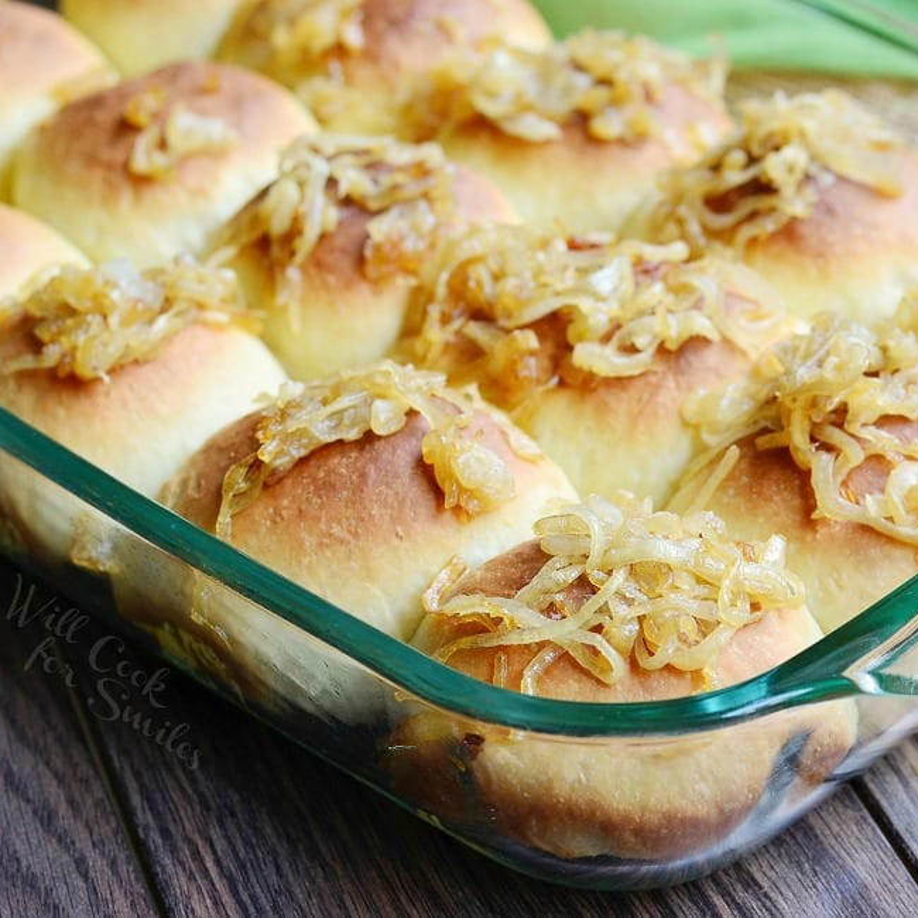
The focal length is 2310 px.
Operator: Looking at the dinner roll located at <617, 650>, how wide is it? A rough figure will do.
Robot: 6 centimeters
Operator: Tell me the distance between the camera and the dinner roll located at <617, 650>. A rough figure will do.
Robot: 33 centimeters
